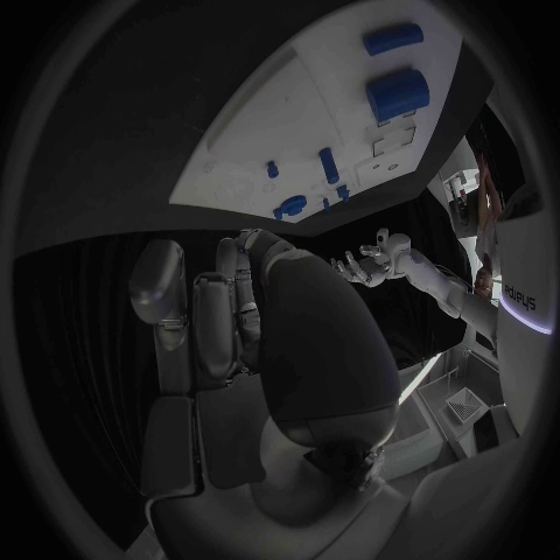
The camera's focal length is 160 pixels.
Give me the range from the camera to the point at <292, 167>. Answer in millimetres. 197 millimetres.
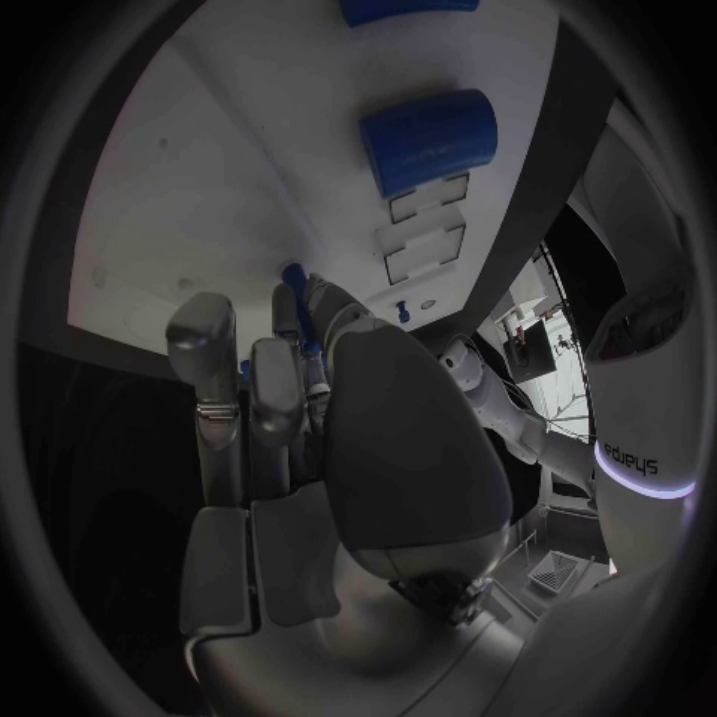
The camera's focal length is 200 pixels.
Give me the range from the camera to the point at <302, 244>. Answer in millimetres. 118 millimetres.
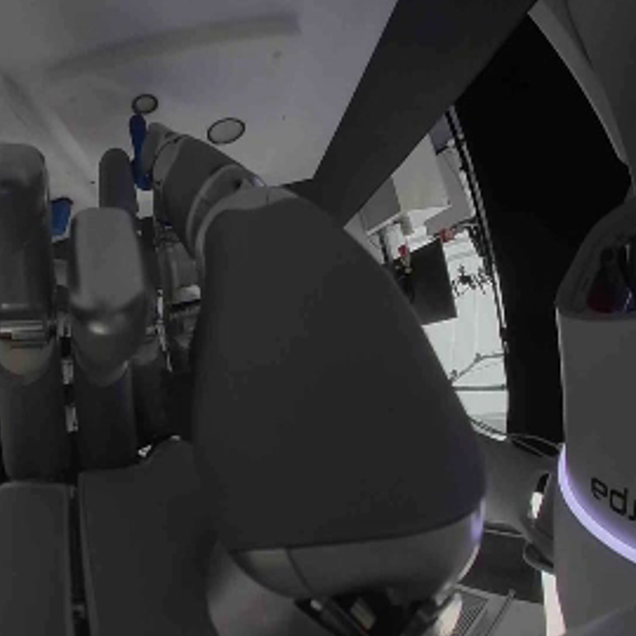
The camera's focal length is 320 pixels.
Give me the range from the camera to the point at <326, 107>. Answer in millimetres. 180 millimetres.
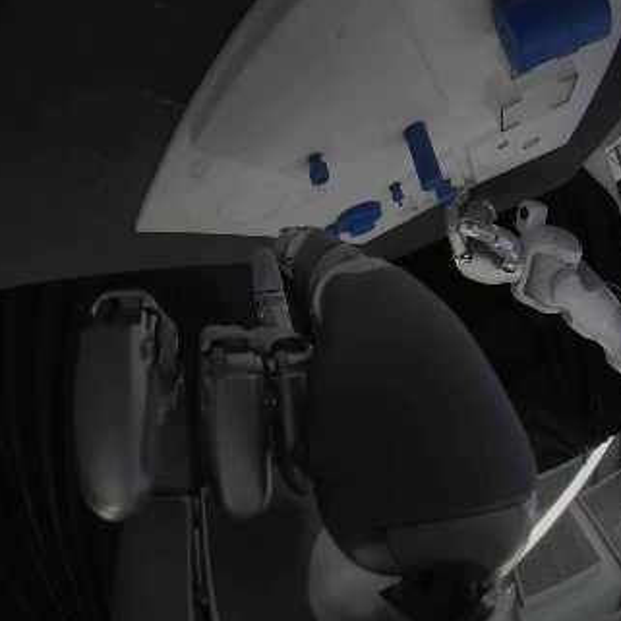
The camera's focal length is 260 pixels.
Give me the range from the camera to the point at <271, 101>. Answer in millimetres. 105 millimetres.
